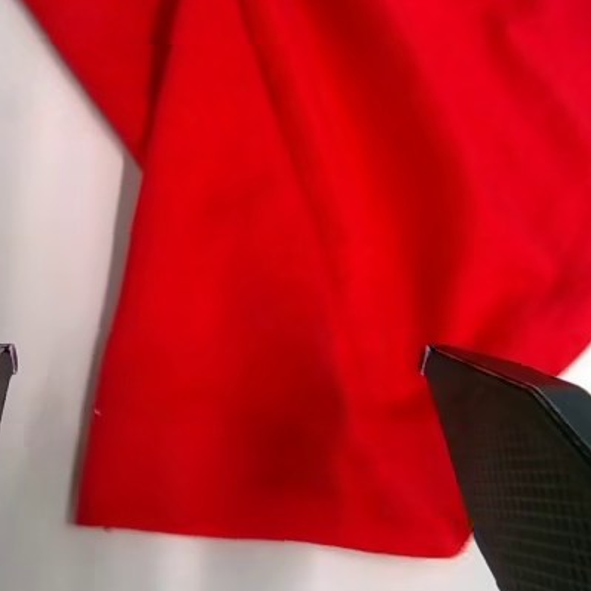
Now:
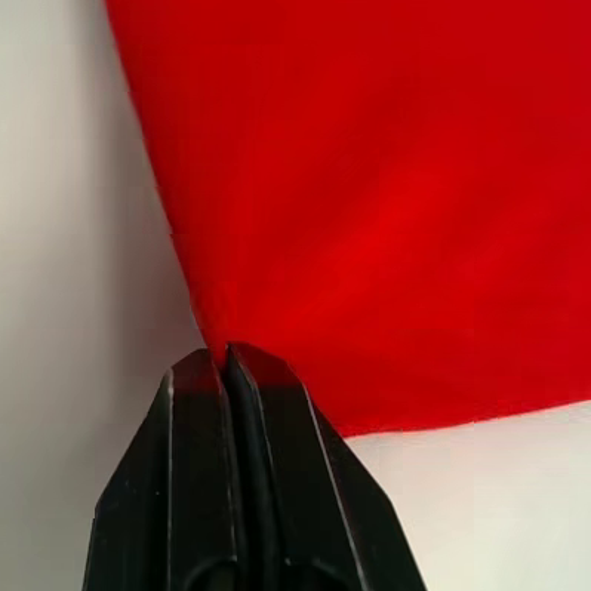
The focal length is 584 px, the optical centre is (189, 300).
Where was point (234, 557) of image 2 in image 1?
on the gripper
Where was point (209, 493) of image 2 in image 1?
on the gripper
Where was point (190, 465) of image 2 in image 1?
on the gripper
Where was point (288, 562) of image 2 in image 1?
on the gripper
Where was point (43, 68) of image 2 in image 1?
out of view
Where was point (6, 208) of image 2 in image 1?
out of view
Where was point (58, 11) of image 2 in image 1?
out of view
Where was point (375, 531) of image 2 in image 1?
on the gripper
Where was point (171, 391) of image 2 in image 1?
on the gripper
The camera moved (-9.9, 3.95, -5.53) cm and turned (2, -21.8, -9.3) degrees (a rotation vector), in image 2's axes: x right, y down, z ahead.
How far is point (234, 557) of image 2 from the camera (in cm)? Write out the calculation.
Same point in image 1: it moves with the camera, so can't triangulate
Depth by eye: about 5.6 cm
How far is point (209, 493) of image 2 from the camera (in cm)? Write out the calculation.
Same point in image 1: it moves with the camera, so can't triangulate
Depth by eye: about 6.1 cm
